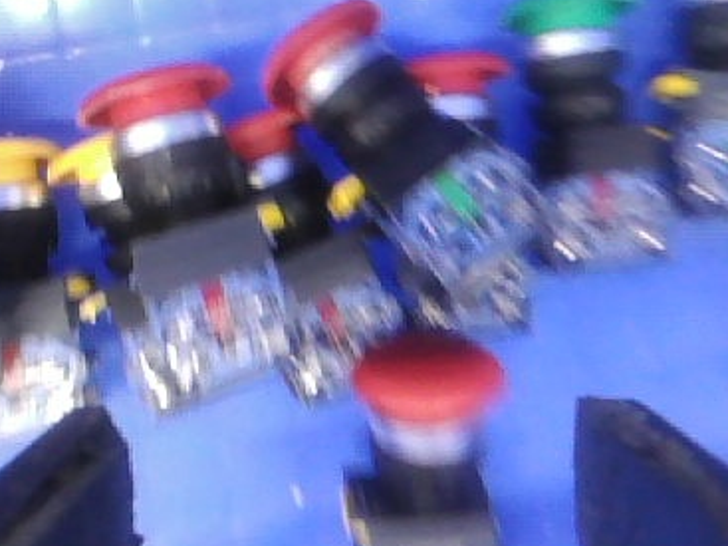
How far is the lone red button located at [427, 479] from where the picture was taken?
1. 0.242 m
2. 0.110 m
1
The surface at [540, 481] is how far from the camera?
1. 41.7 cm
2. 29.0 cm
2
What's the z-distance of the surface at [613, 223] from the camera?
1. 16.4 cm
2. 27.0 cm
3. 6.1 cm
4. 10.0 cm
2
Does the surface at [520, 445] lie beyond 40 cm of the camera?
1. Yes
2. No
2
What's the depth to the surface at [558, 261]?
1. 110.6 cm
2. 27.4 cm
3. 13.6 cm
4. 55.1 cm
2
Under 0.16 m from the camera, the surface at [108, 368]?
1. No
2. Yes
1
